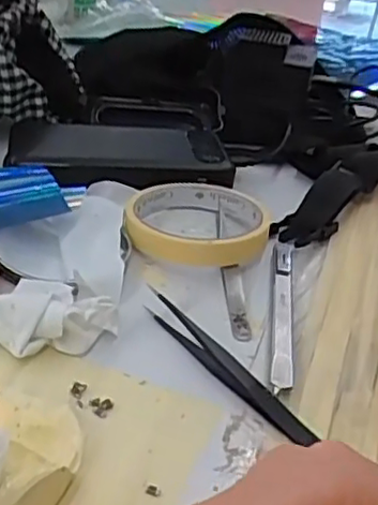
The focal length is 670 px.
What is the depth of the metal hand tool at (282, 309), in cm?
36.2
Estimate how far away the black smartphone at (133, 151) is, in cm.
48.4
